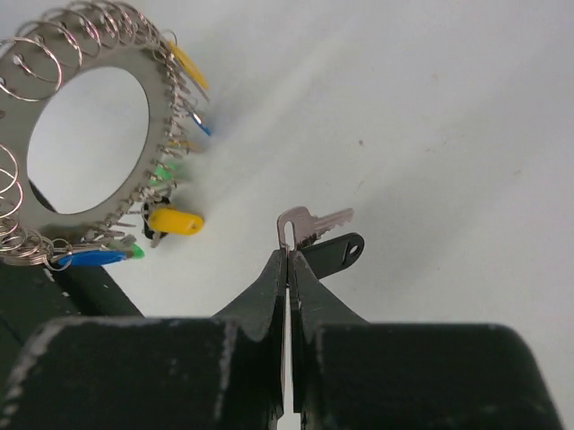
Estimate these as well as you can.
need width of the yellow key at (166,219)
Best guess: 1.9 cm.

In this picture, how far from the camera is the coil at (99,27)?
The coil at (99,27) sits about 16.8 cm away.

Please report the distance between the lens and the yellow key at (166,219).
29.7 cm from the camera.

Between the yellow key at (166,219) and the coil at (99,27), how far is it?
roughly 16.0 cm

